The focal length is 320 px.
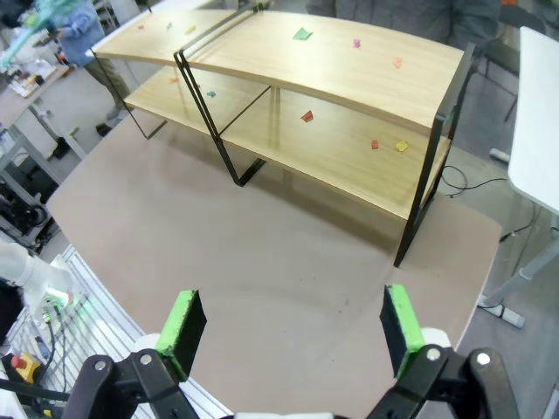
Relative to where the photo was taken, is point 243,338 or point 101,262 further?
point 101,262

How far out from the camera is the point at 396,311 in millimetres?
108

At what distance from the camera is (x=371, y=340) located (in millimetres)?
503

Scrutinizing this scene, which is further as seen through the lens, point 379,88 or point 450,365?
point 379,88

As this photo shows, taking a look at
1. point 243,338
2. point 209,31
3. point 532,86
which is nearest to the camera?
point 209,31

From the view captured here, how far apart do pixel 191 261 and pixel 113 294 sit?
0.215 m

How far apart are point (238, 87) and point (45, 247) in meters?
2.209

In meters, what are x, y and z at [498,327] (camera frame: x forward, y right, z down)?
(1.190, 1.045, 0.536)

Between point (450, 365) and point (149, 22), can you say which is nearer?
point (450, 365)

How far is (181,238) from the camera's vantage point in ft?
2.274

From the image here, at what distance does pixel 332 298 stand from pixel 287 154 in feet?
0.893

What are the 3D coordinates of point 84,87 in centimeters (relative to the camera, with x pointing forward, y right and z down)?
(329.0, -253.1, -165.7)

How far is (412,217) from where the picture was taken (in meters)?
0.416

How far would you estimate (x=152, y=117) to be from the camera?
98.0 cm

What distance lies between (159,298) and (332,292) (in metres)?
0.359

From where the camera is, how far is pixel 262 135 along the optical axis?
587 mm

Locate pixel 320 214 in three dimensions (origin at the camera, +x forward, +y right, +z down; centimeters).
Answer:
(66.0, 8.4, -0.3)

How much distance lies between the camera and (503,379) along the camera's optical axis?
6.4 cm

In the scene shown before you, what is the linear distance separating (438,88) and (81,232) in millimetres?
893

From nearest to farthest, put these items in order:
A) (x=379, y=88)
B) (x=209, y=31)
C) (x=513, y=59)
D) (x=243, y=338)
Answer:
1. (x=379, y=88)
2. (x=209, y=31)
3. (x=243, y=338)
4. (x=513, y=59)

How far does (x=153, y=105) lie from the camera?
737mm

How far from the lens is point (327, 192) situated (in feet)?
2.247

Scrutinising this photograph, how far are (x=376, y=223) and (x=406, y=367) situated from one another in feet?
1.820
